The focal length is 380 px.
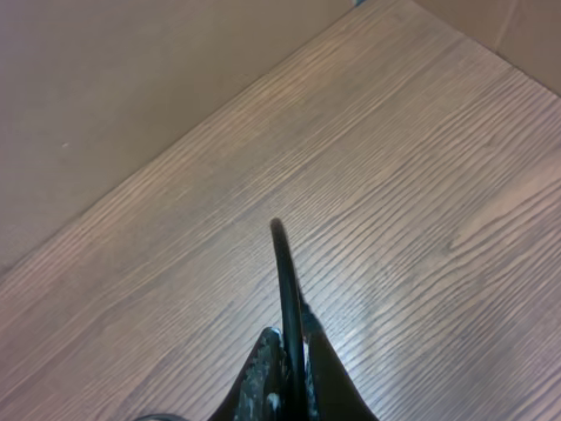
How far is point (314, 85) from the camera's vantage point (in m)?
0.574

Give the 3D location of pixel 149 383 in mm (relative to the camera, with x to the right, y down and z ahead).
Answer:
(-156, 209, 467)

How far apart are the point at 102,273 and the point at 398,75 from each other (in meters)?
0.504

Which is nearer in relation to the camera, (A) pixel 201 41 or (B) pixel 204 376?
(B) pixel 204 376

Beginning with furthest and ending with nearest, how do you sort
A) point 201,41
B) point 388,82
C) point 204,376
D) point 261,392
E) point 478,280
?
point 388,82 → point 201,41 → point 204,376 → point 478,280 → point 261,392

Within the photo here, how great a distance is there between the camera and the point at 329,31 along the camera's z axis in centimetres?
60.7

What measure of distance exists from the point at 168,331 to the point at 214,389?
94 millimetres

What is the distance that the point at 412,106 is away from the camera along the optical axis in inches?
20.67

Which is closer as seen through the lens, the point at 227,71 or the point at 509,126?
the point at 509,126

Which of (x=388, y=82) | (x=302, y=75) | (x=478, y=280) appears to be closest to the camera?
(x=478, y=280)

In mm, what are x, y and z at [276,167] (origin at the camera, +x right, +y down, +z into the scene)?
(-4, -60, 537)

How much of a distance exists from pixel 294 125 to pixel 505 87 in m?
0.296

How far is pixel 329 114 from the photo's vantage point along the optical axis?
54.9cm

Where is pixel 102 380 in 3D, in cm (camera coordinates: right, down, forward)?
(-21.8, 21.0, 48.3)

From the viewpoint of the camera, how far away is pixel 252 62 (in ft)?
1.877

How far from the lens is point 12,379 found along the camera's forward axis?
0.510m

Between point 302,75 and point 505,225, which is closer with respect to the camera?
point 505,225

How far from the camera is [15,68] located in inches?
15.48

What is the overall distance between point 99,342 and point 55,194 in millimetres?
207

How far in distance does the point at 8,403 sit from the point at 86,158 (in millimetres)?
325

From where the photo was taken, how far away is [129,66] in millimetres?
463

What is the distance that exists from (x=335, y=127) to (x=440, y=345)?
0.312 metres

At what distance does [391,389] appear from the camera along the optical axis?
40.5cm
